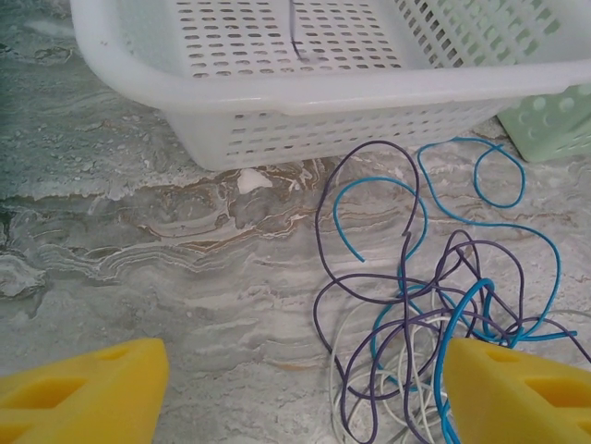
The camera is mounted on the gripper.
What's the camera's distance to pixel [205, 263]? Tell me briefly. 20.1 cm, roughly.
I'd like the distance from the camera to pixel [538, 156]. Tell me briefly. 27.9 cm or so.
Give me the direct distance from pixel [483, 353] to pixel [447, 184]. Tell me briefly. Straight line: 20.3 cm.
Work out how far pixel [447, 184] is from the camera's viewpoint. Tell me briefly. Roughly 26.3 cm.
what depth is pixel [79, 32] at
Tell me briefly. Roughly 11.7 cm from the viewpoint.
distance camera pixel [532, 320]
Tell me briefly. 22.8 cm, roughly.
